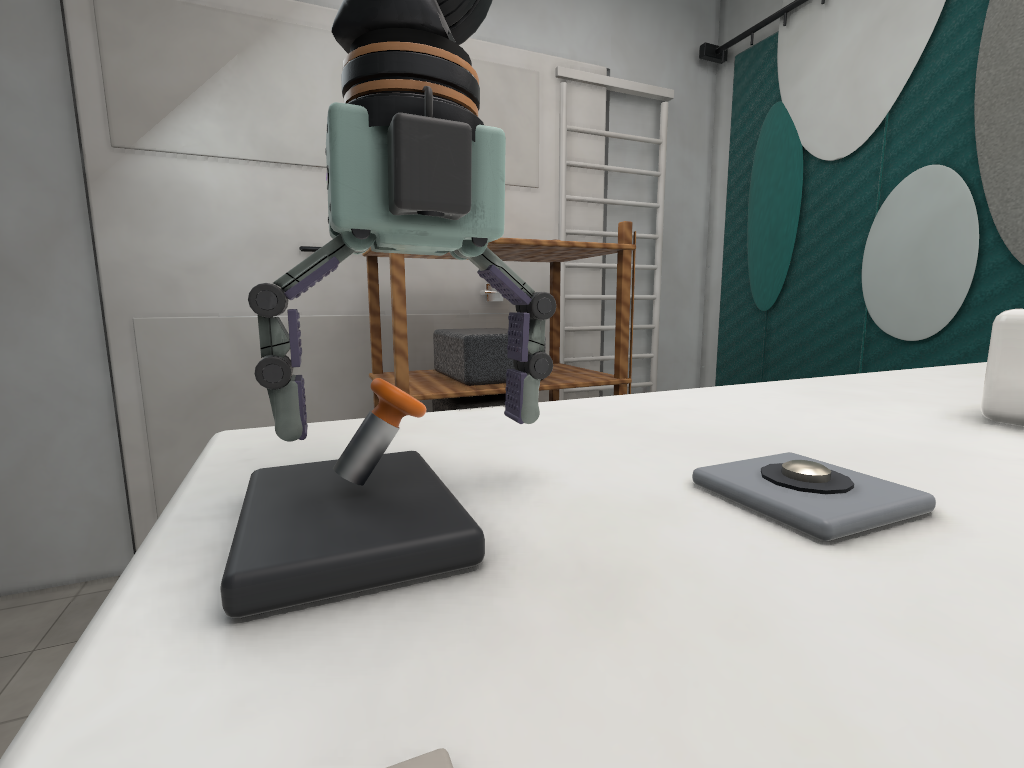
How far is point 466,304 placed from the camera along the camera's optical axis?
2.162m

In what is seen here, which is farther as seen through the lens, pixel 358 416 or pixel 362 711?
pixel 358 416

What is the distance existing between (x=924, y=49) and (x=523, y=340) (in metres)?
2.300

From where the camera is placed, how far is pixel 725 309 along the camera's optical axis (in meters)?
2.561

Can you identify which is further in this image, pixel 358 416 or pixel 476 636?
pixel 358 416

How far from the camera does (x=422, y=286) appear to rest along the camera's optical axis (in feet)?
6.813

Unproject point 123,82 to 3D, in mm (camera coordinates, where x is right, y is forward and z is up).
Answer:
(-1254, 1600, 973)

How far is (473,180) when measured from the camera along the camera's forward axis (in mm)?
226

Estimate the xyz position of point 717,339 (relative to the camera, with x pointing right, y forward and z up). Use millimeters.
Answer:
(1111, 2682, 241)

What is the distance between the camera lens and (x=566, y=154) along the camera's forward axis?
2235mm

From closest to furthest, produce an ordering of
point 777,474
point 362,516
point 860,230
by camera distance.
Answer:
point 362,516 → point 777,474 → point 860,230

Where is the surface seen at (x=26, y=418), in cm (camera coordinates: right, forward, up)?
(-163.8, 167.3, -11.6)

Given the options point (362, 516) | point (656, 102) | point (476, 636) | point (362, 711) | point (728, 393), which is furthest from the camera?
point (656, 102)

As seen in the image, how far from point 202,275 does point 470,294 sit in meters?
1.003

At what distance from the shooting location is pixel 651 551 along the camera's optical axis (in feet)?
0.667

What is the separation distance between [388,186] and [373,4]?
0.072 meters

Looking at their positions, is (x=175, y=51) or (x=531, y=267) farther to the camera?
(x=531, y=267)

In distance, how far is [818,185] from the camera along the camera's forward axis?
2.068 meters

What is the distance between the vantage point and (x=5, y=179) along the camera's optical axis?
1.569 m

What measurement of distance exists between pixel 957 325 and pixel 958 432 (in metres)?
1.731

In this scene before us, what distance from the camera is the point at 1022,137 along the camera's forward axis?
147.2 cm

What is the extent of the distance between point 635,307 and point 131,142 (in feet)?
7.066

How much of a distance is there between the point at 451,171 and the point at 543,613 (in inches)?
6.68
